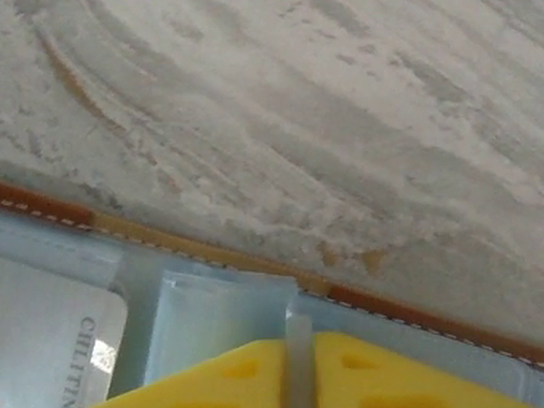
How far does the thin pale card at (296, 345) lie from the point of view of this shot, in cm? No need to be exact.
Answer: about 9 centimetres
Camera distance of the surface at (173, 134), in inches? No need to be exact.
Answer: about 4 inches
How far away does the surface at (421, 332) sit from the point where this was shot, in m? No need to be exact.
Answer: about 0.10 metres
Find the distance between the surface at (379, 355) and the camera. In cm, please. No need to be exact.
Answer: about 8 centimetres
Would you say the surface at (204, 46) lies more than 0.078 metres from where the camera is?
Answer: yes
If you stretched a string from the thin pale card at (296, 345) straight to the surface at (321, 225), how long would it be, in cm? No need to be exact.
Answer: about 2 centimetres
